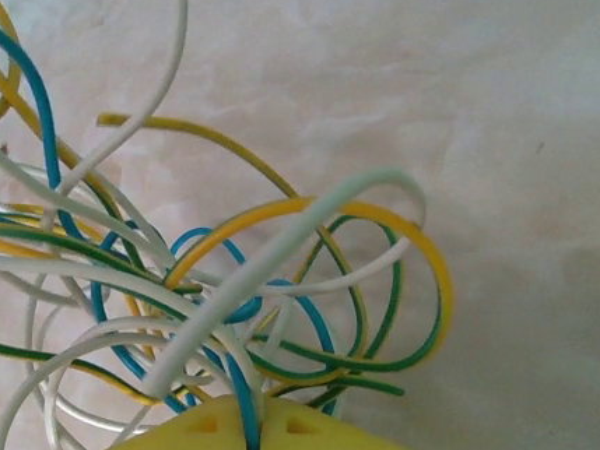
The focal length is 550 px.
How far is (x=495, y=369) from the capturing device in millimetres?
99

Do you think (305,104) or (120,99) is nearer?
(305,104)

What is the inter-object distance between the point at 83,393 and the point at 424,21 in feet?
0.447

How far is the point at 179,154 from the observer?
0.162 meters

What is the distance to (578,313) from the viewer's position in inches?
3.74

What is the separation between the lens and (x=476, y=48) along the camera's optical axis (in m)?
0.119

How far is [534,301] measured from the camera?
99 mm

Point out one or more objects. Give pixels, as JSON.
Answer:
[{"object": "blue wire", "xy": [241, 389]}]

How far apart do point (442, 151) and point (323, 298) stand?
0.130 ft

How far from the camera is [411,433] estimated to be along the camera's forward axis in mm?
104

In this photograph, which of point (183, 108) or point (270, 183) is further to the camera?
point (183, 108)

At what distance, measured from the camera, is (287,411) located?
0.085m

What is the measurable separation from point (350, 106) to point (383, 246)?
3.6cm

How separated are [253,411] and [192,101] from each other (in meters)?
0.112

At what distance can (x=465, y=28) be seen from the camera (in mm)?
121

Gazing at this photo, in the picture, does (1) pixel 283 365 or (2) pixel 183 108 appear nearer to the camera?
(1) pixel 283 365

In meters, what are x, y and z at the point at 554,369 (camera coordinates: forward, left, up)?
(0.095, -0.042, -0.024)

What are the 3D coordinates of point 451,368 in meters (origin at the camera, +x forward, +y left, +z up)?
(0.104, -0.027, -0.026)
